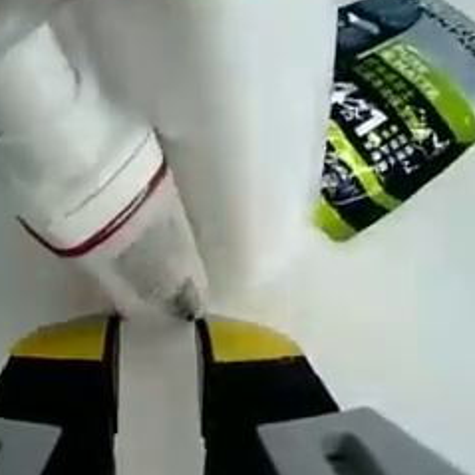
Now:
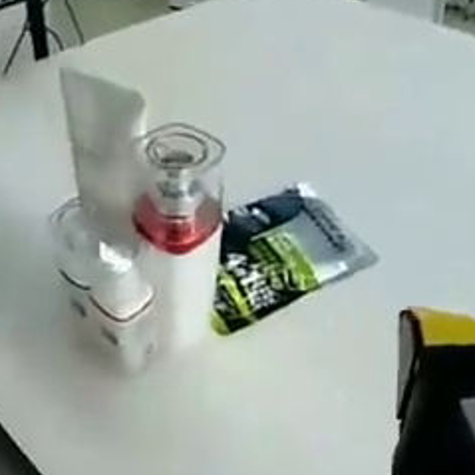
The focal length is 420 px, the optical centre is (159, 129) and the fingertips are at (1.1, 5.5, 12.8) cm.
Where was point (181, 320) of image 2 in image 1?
[255, 195]
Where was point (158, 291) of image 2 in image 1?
[167, 131]
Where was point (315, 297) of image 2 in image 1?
out of view
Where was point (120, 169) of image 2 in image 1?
out of view
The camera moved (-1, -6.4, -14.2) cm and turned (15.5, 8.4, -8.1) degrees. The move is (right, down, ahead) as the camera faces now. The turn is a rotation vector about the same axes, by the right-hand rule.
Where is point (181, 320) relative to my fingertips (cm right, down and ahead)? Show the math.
Match in image 1: (255, 195)
Lens distortion: too large to triangulate
Depth ≈ 22.7 cm
Right of the camera ≈ 1.3 cm
Down from the camera ≈ 11.2 cm
Offset = (right, down, depth) - fingertips = (1.3, 11.2, 22.7) - (1.1, 5.5, 12.8) = (0.2, 5.7, 9.9) cm
Would closing now pinch that exact spot? no
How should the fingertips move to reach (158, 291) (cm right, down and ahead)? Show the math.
Match in image 1: (167, 131)
Lens distortion: small
Without the rotation = (167, 131) rotated by (-15.5, -8.4, 8.1) degrees = (95, 245)
Parallax in x = 95 - 158 = -63 px
Pixels from centre = 95 - 159 = -64 px
Depth = (focal length * move right - pixels from centre * move ahead) / parallax = (420 * (-1) - (-64) * (-14.2)) / (-63) = (-420 - 908.8) / (-63) = -1328.8 / (-63) = 21.1 cm
Right of the camera ≈ -0.1 cm
Down from the camera ≈ 8.6 cm
Offset = (right, down, depth) - fingertips = (-0.1, 8.6, 21.1) - (1.1, 5.5, 12.8) = (-1.2, 3.1, 8.3) cm
Would closing now pinch that exact spot? no
